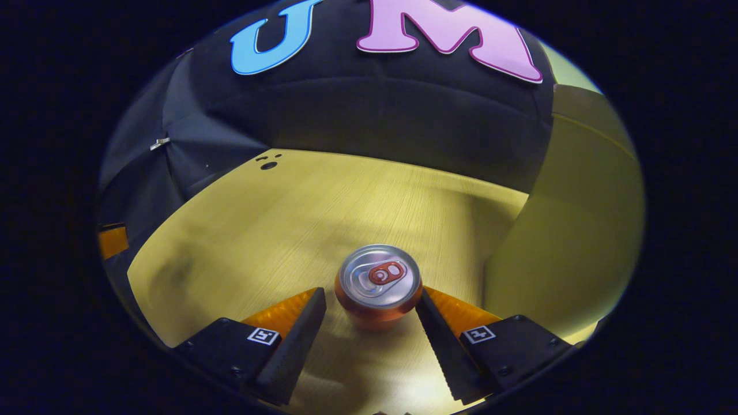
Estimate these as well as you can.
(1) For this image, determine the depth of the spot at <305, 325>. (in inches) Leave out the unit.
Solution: 3.5
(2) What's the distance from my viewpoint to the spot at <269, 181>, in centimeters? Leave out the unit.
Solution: 41.8
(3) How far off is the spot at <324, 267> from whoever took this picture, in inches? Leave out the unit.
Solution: 9.4
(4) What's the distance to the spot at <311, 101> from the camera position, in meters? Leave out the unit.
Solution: 0.361
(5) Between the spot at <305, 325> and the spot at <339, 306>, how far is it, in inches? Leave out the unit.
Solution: 4.6
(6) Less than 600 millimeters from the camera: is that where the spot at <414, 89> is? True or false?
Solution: True.
